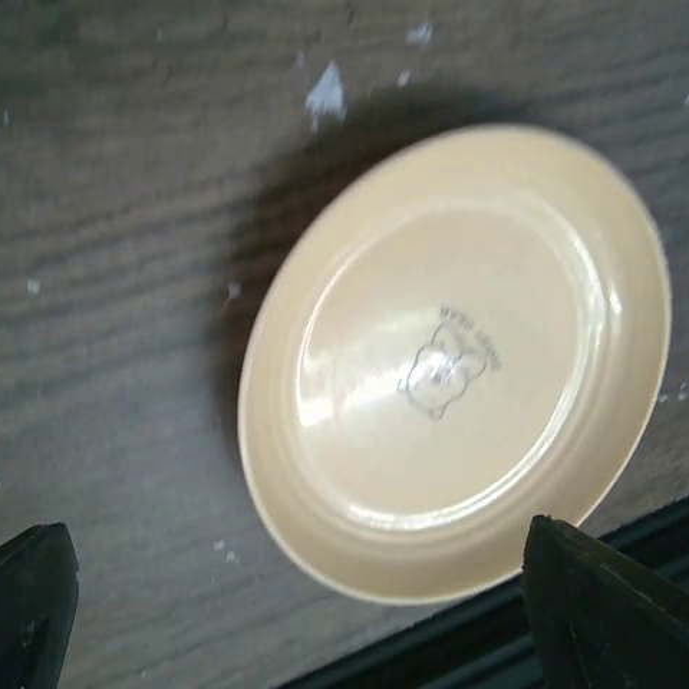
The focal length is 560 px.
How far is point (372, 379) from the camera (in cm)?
23.5
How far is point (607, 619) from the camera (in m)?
0.07
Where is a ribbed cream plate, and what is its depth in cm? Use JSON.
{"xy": [457, 355], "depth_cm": 24.6}
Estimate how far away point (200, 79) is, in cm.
18.7
